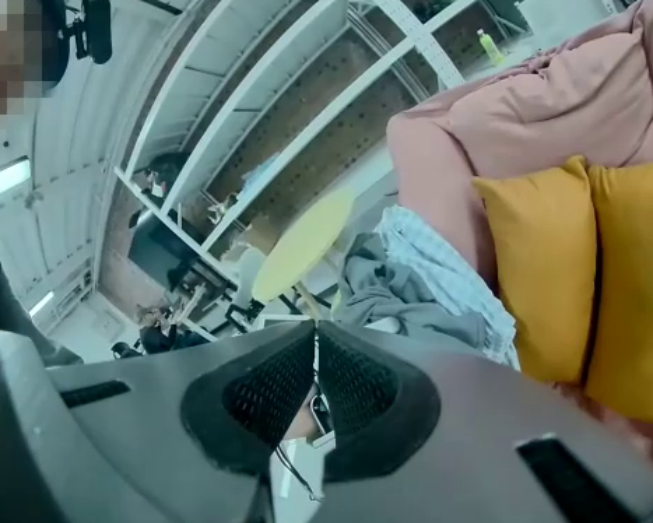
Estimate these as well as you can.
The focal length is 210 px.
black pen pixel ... Black pen not visible.
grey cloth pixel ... (x=410, y=294)
